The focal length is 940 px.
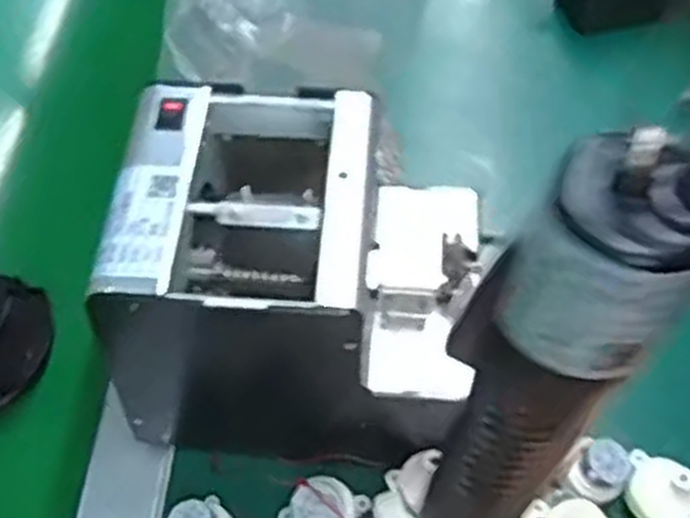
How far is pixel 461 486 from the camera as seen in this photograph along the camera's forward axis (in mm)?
307

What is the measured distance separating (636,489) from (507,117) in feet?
0.808

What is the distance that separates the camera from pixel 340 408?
45.1cm

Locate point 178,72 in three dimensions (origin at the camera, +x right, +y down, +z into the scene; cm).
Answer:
(-9.9, -11.0, 55.2)

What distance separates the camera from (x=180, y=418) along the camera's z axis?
499 mm

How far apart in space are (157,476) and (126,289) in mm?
141

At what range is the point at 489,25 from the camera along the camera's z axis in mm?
581

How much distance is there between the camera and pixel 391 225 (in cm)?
47.8

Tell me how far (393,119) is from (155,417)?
241 millimetres

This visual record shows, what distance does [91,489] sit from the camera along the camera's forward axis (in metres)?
0.477

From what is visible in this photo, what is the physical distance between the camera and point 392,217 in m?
0.481

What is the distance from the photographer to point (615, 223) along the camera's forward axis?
0.194 metres

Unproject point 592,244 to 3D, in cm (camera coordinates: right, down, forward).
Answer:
(4.9, -0.3, 19.4)

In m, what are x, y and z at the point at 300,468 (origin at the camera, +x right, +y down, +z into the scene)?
(-0.024, 0.109, 0.489)

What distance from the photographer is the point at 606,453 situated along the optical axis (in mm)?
468

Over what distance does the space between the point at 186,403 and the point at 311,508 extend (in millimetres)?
94

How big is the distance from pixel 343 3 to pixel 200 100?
0.155 meters
